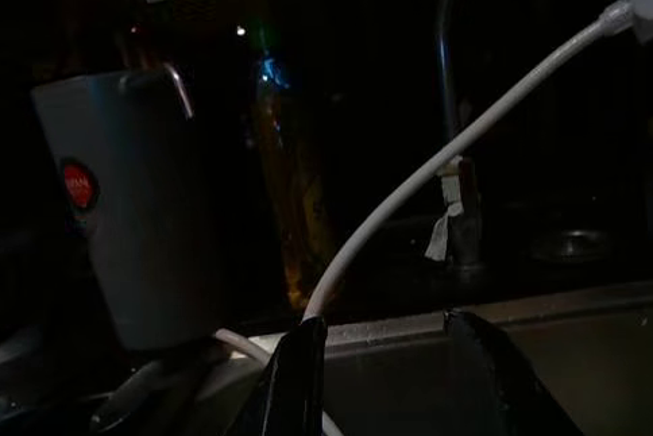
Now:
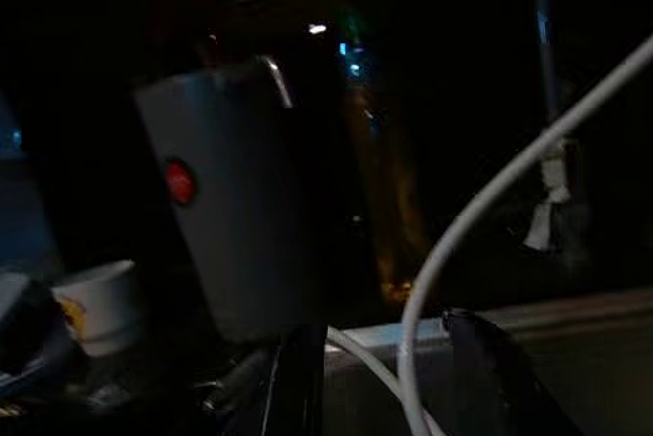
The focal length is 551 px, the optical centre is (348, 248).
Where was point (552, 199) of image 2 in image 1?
[449, 212]
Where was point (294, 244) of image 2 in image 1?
[200, 252]
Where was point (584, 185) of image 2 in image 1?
[477, 201]
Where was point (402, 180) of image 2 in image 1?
[309, 190]
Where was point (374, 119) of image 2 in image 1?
[281, 130]
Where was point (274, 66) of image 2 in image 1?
[176, 76]
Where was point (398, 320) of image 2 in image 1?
hidden
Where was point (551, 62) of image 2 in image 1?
[449, 85]
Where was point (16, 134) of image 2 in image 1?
out of view
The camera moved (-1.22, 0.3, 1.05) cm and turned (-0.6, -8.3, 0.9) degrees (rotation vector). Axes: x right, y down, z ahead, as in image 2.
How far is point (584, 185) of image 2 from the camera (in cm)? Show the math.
Same point in image 1: (477, 201)
Lens distortion: small
With the camera's turn undone = (477, 201) rotated by (0.6, 8.3, -0.9) degrees = (564, 190)
Disparity in x = 564 - 584 = -20 px
Pixels from centre = 564 - 348 = 216 px
Depth = (focal length * move right - pixels from centre * move ahead) / disparity = (551 * (-1.22) - 216 * 1.05) / (-20) = (-672.22 - 226.8) / (-20) = -899.02 / (-20) = 45.0 cm
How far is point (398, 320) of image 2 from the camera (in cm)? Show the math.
Same point in image 1: hidden, so can't triangulate
Depth ~ 50.7 cm
